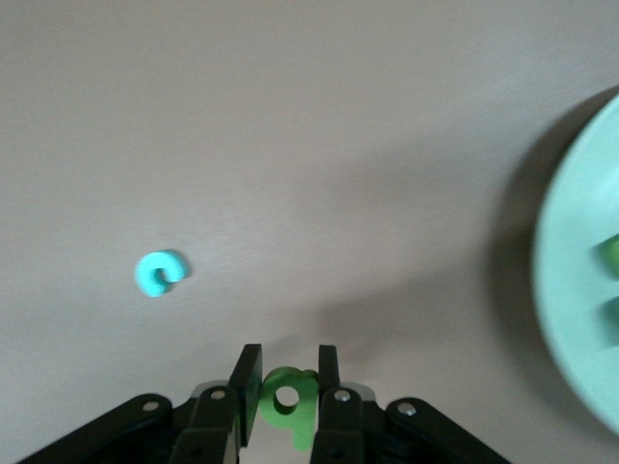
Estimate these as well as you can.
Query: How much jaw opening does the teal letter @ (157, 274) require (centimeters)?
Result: 2.8 centimeters
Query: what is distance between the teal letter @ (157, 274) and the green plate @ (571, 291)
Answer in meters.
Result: 0.214 meters
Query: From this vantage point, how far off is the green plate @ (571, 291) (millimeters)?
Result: 183 millimeters
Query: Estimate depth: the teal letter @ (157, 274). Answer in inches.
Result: 8.1 inches
